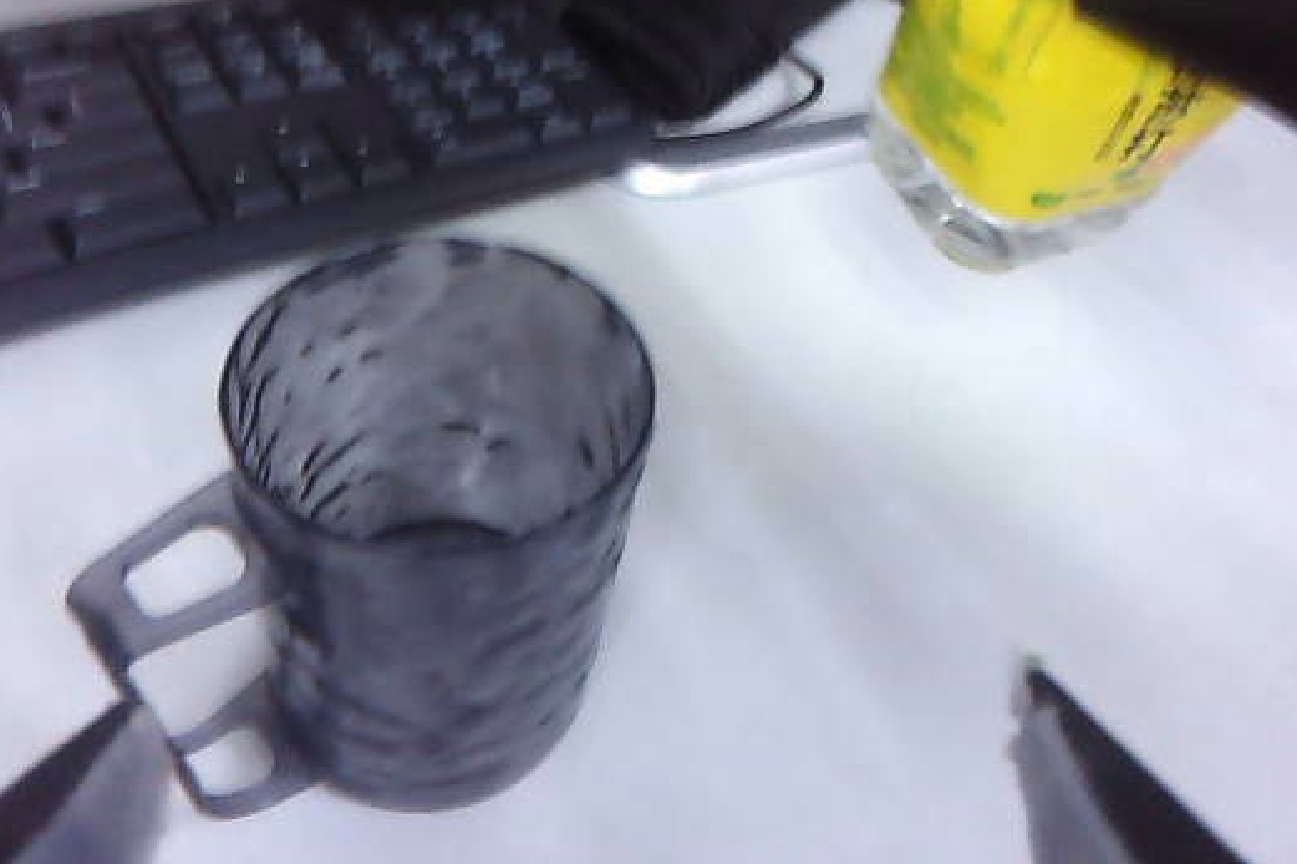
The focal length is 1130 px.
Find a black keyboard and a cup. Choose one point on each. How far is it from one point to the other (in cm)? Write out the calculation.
Black keyboard: at (197, 143), depth ≈ 35.5 cm
Cup: at (434, 516), depth ≈ 28.5 cm
Gap in the image plane ≈ 13.6 cm
Depth gap = 35.5 − 28.5 = 7.0 cm
Distance = √(gap in the image plane² + depth gap²) = √(13.6² + 7.0²) = 15.3 cm
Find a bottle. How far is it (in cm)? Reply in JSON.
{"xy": [1044, 46], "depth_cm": 20.9}
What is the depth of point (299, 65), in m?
0.392
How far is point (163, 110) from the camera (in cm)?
36.4
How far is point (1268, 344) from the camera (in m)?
0.400
